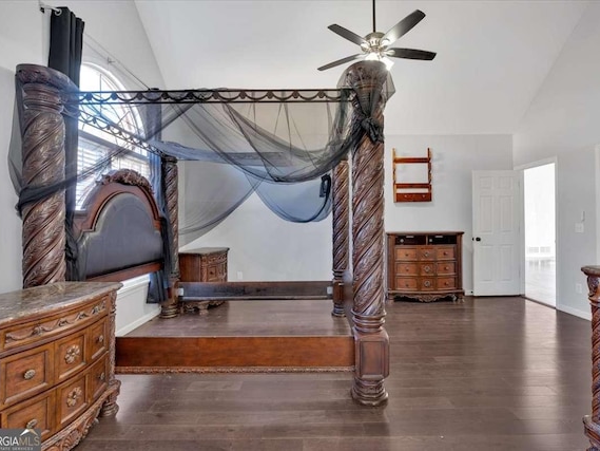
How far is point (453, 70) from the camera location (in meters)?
4.24

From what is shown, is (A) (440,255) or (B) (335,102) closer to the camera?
(B) (335,102)

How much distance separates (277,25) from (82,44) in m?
2.17

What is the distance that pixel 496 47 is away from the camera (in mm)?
3993

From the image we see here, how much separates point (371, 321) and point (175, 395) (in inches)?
58.4

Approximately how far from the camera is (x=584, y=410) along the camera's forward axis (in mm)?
1915

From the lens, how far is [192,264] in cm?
397

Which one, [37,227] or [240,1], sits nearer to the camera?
[37,227]

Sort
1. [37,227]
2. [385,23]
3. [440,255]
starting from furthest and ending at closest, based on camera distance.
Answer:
[440,255]
[385,23]
[37,227]

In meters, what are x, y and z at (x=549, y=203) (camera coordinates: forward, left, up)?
(7.80, -6.51, 0.58)

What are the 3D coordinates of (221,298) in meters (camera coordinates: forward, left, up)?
(3.60, 0.90, -0.84)

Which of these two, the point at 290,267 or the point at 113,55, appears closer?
the point at 113,55

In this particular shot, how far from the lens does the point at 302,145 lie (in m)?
2.18

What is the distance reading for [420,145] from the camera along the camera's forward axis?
16.6 ft

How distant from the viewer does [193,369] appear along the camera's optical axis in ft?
6.94

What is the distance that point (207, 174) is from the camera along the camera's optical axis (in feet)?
11.0

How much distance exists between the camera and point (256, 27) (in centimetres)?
385

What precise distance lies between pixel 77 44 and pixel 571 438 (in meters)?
4.18

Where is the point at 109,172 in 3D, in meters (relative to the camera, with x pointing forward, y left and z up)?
(2.55, 1.54, 0.43)

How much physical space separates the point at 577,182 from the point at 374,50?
3238mm

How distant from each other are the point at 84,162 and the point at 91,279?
41.1 inches

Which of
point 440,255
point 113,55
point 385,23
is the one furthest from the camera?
point 440,255

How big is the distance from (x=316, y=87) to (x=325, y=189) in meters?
1.75
